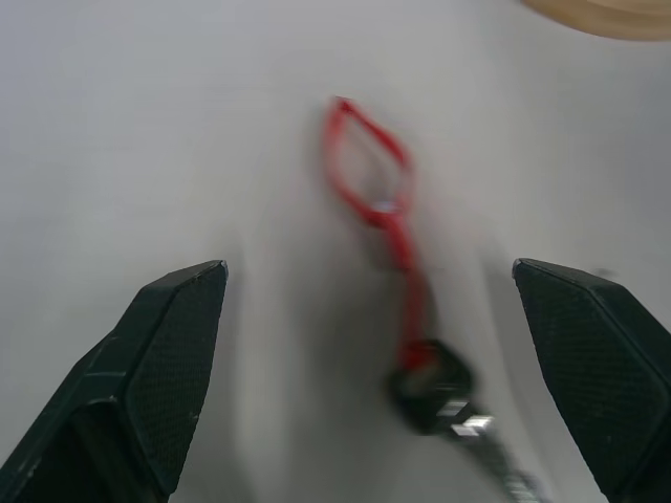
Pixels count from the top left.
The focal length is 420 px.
At which pixel can you see the keychain, and how far away, in cm?

(x=383, y=209), 13.1 centimetres

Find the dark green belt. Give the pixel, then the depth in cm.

I'd need a view that shows the dark green belt, and this one doesn't.

